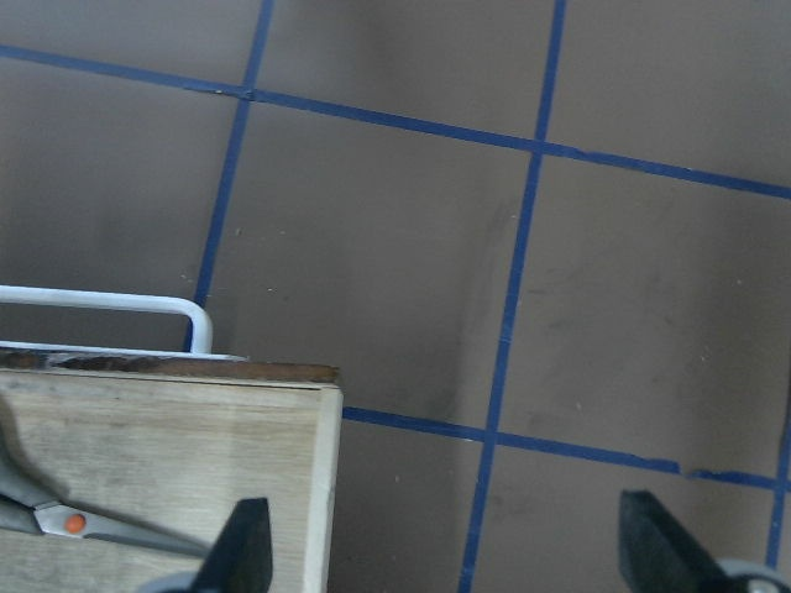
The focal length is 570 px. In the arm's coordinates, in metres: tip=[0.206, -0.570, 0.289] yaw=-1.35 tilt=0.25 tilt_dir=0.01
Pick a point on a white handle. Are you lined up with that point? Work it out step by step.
White handle: at (20, 295)
Going straight down, the gripper lands at: (398, 424)
Gap right in the image ≈ -0.208 m
Gap up in the image ≈ 0.085 m
Image right, in the arm's axes = (cos(yaw), sin(yaw)) = (cos(-1.35), sin(-1.35)) = (0.219, -0.976)
Image up, in the arm's axes = (-sin(yaw), cos(yaw)) = (0.976, 0.219)
Move = gap right × image right + gap up × image up = -0.208 × (0.219, -0.976) + 0.085 × (0.976, 0.219) = (0.037, 0.222) m
Goal = tip + move = (0.206, -0.570) + (0.037, 0.222) = (0.243, -0.348) m
Length of the move = √(0.037² + 0.222²) = 0.225 m
Lined up (within 0.02 m)? 0.225 ≥ 0.02, so no
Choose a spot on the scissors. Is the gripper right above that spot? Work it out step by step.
Scissors: at (33, 512)
Going straight down, the gripper lands at: (398, 424)
Gap right in the image ≈ -0.210 m
Gap up in the image ≈ -0.034 m
Image right, in the arm's axes = (cos(yaw), sin(yaw)) = (cos(-1.35), sin(-1.35)) = (0.219, -0.976)
Image up, in the arm's axes = (-sin(yaw), cos(yaw)) = (0.976, 0.219)
Move = gap right × image right + gap up × image up = -0.210 × (0.219, -0.976) + (-0.034) × (0.976, 0.219) = (-0.079, 0.198) m
Goal = tip + move = (0.206, -0.570) + (-0.079, 0.198) = (0.127, -0.372) m
Length of the move = √((-0.079)² + 0.198²) = 0.213 m
Lined up (within 0.02 m)? 0.213 ≥ 0.02, so no
